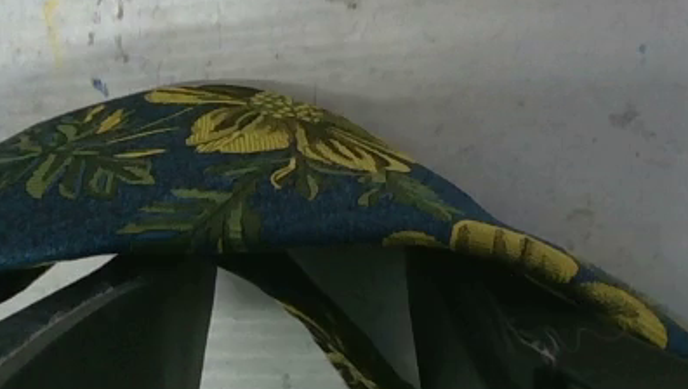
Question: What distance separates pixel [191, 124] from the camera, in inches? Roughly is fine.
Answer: 5

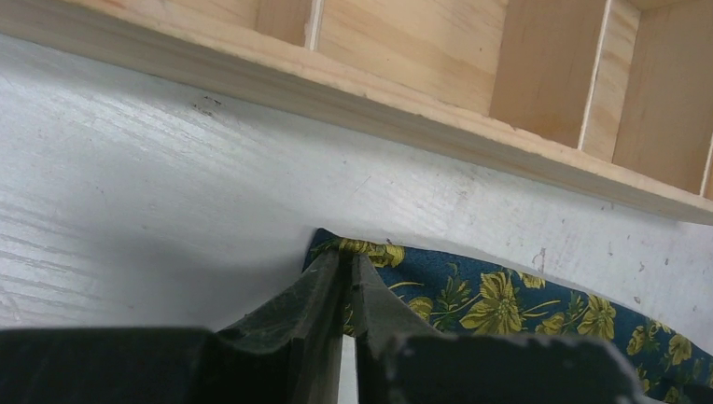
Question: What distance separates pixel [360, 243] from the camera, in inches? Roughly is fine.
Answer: 6

